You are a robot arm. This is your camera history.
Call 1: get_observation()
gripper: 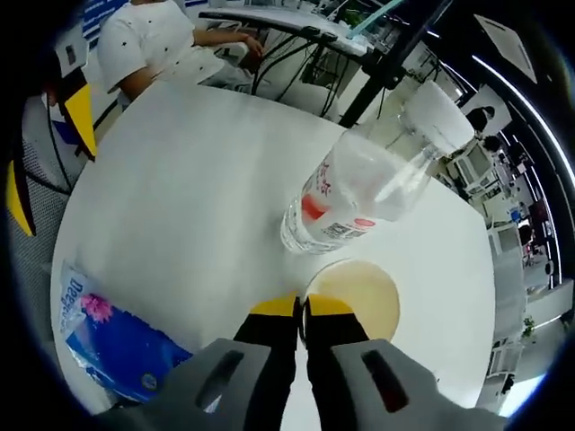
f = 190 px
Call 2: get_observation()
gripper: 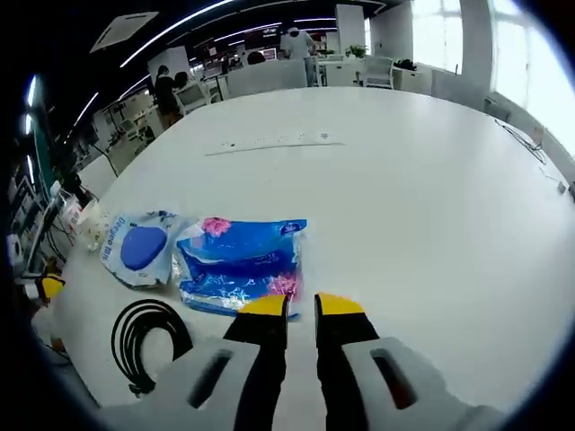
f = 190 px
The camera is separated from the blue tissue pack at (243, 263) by 16.1 centimetres.
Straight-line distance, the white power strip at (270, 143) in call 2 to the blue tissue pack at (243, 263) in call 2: 27.1 centimetres.
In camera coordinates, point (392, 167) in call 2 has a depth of 26.5 centimetres.
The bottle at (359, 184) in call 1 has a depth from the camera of 8.6 centimetres.
